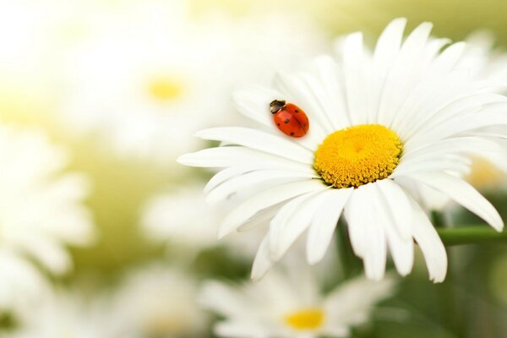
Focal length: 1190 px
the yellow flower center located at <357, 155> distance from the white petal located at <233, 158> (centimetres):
2
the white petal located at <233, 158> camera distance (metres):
0.18
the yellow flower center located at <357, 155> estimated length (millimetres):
14
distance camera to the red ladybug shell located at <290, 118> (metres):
0.19
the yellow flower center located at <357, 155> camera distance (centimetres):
18
